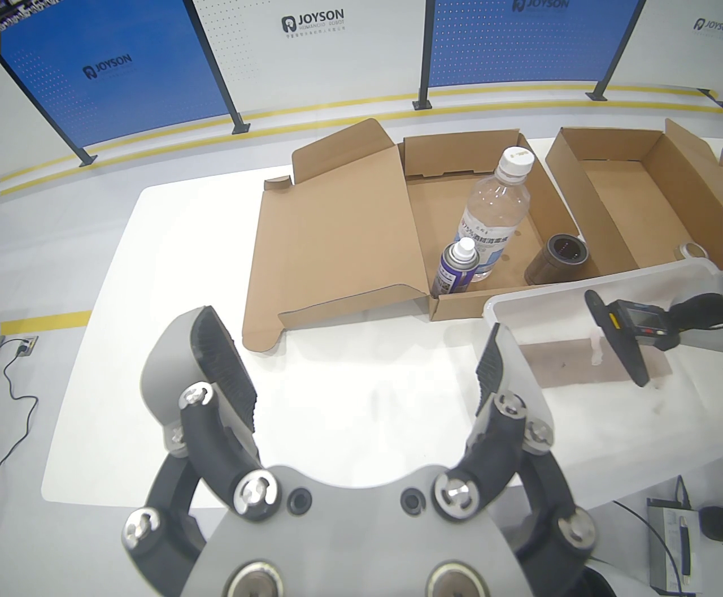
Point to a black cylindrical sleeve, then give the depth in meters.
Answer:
(557, 256), 0.330 meters

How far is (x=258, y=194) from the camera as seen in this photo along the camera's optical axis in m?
0.537

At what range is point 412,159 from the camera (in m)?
0.482

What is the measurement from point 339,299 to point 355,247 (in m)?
0.117

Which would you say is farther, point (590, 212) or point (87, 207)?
point (87, 207)

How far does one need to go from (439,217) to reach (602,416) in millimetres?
363

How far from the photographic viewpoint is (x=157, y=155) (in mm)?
2140

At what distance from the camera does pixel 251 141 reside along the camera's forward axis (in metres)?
2.093

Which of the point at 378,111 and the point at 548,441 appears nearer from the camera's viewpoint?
the point at 548,441

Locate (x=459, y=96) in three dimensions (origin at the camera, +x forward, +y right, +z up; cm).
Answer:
(207.6, 82.3, 170.8)

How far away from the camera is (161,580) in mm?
54

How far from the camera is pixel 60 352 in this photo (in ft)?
4.343

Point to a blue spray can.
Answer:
(453, 267)

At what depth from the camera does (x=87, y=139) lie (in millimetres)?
2154

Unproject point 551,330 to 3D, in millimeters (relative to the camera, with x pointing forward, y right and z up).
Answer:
(348, 257, -26)

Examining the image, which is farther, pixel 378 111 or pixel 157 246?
pixel 378 111

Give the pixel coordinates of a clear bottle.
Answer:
[497, 210]

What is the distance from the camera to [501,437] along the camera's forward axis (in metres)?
0.073

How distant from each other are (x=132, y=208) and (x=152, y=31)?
117.0 cm

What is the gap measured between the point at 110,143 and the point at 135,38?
1.015m
